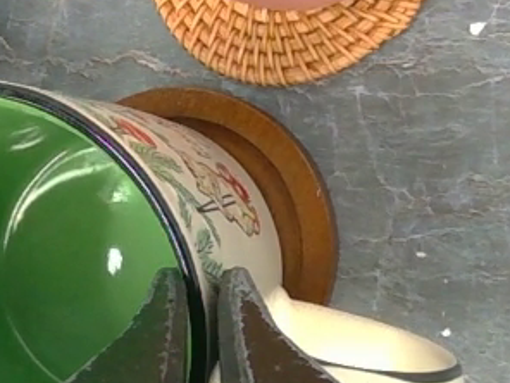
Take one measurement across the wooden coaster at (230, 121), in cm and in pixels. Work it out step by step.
Real span ~ 8.1 cm
Edges: (179, 88), (337, 266)
Span in pixels = sqrt((337 - 179)**2 + (266 - 88)**2) = 238 px
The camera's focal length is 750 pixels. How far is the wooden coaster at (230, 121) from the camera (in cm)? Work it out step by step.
Distance from the camera = focal length * real span / span in pixels = 750 * 8.1 / 238 = 25.5 cm
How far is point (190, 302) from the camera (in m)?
0.131
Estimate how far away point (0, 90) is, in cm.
14.5
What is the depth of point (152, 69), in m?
0.269
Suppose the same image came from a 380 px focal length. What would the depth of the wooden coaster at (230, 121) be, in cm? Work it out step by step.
Distance from the camera = focal length * real span / span in pixels = 380 * 8.1 / 238 = 12.9 cm
